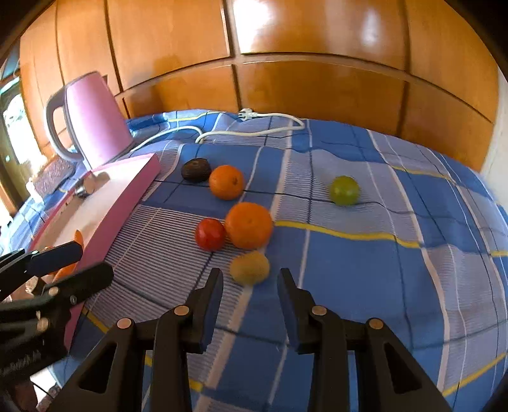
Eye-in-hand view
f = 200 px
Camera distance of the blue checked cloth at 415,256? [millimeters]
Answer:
Approximately 136 millimeters.
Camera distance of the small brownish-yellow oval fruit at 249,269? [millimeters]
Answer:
Approximately 138 millimeters.
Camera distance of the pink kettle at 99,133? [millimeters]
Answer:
Approximately 300 millimeters.
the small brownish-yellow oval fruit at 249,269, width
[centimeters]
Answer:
Approximately 3.0 centimeters.
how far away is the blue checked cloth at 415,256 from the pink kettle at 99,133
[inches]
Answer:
Approximately 22.2 inches.
